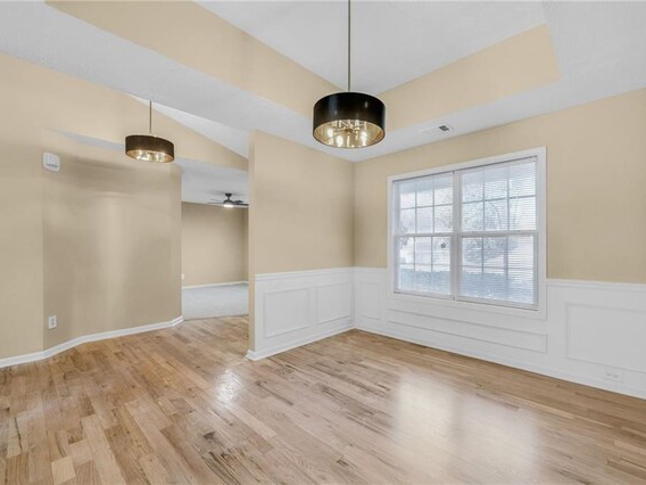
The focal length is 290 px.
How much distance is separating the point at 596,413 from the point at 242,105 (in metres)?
3.95

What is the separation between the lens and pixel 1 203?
3.15m

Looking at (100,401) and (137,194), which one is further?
(137,194)

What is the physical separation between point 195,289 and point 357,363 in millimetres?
6701

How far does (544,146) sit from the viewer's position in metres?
2.91

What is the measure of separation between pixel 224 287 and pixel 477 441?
26.9 feet

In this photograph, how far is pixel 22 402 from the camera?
96.7 inches

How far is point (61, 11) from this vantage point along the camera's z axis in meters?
1.74

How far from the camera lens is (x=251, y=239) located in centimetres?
342

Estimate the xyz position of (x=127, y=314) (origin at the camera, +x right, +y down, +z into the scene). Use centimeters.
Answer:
(-285, 106, 437)

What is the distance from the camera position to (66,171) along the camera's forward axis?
3768mm

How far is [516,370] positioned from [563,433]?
1.07 meters

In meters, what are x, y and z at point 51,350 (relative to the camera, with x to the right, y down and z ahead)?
(-3.15, 1.25, 3.50)

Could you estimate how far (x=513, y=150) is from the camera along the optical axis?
10.2 feet

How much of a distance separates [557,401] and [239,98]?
150 inches

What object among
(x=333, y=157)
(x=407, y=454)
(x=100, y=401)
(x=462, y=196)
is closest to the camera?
(x=407, y=454)

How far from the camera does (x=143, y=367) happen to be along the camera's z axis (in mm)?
3176

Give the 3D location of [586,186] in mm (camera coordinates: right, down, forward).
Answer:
(2492, -532, 2697)

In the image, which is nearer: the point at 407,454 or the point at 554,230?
the point at 407,454

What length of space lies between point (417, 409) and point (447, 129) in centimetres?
286

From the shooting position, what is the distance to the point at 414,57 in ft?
9.14

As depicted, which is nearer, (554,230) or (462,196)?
(554,230)

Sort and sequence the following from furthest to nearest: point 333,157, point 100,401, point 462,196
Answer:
point 333,157
point 462,196
point 100,401
